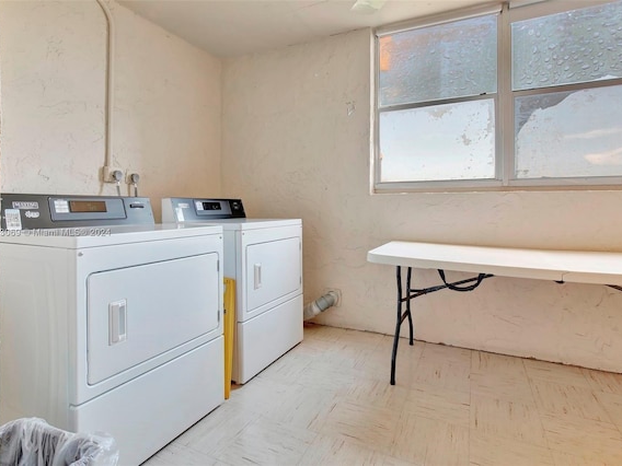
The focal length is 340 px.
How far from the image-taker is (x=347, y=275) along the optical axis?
2649mm

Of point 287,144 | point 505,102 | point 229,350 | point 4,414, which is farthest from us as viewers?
point 287,144

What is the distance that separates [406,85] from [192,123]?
1.72m

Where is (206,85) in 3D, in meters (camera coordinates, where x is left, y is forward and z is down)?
(0.89, 2.95, -1.26)

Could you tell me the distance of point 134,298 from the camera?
1.26 meters

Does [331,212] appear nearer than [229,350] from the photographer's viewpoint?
No

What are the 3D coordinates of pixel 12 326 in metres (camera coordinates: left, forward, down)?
(1.05, 1.24, 0.33)

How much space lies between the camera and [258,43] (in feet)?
9.07

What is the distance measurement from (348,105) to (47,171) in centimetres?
196

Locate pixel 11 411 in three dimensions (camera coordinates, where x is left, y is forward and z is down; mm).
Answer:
(1067, 1253, 639)

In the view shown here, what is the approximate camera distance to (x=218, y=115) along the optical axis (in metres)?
3.09

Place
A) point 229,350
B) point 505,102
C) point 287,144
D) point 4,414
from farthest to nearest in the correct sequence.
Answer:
point 287,144
point 505,102
point 229,350
point 4,414

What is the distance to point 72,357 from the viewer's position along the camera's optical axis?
3.56ft

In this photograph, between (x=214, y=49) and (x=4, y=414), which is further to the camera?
(x=214, y=49)

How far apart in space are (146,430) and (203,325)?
44cm

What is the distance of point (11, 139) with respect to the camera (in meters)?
1.74

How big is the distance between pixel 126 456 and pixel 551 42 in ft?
10.1

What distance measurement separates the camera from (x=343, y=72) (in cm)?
261

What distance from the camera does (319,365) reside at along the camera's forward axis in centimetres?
207

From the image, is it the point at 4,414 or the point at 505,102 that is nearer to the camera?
the point at 4,414

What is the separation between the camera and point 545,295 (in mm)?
2073

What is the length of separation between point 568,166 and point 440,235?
87cm

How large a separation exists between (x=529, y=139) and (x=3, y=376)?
291 centimetres
